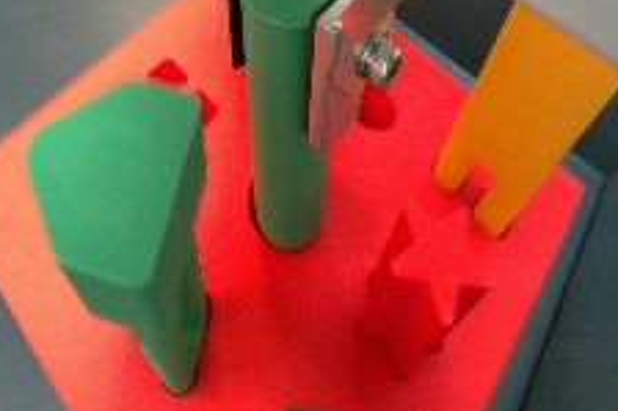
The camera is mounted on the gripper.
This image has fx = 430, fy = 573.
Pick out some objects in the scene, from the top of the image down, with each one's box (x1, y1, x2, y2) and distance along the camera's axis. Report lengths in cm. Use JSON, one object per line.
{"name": "red star-shaped block", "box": [146, 58, 218, 127], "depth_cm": 25.1}
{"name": "green pentagonal block", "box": [28, 83, 204, 394], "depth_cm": 9.6}
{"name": "red star-shaped block", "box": [356, 201, 488, 381], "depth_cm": 14.7}

